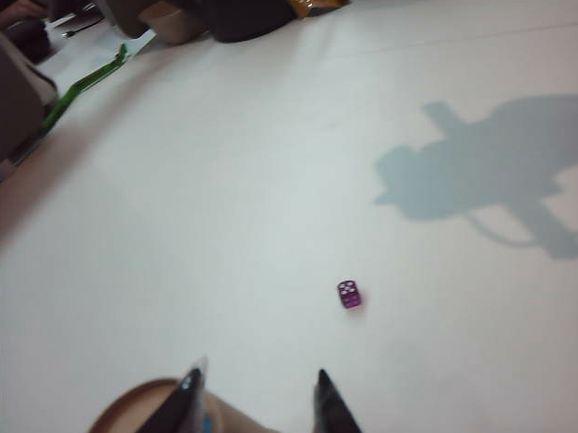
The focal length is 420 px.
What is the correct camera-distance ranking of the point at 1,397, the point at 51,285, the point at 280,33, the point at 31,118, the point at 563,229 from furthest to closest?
the point at 280,33
the point at 31,118
the point at 51,285
the point at 1,397
the point at 563,229

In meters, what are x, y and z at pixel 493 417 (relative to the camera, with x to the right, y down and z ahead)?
(0.095, 0.093, 0.193)

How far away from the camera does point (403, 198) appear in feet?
1.009

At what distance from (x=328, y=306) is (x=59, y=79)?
2.352 ft

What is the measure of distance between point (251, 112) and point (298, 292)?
26.0cm

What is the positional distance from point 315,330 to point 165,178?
0.244 meters

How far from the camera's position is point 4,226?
448 mm

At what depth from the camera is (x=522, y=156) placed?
0.303 m

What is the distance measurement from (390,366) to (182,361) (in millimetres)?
128

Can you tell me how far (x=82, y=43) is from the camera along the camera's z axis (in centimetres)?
88.2

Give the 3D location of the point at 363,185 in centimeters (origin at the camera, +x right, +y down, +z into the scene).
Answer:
(5.9, -2.5, 33.1)

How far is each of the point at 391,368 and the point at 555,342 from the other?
8.3 centimetres

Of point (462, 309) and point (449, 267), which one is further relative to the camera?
point (449, 267)

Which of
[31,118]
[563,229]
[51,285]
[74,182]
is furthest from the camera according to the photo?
[31,118]

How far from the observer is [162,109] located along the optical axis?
0.542 meters

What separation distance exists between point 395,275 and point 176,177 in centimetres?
24.8

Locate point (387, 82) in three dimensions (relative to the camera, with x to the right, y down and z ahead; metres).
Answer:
(0.101, -0.138, 0.431)

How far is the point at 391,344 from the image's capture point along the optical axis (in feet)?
0.761

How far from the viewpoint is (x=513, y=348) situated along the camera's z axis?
8.33 inches

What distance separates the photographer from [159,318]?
11.64 inches

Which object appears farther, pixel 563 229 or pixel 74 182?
pixel 74 182

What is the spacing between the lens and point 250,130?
442mm

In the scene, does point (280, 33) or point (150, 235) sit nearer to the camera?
point (150, 235)
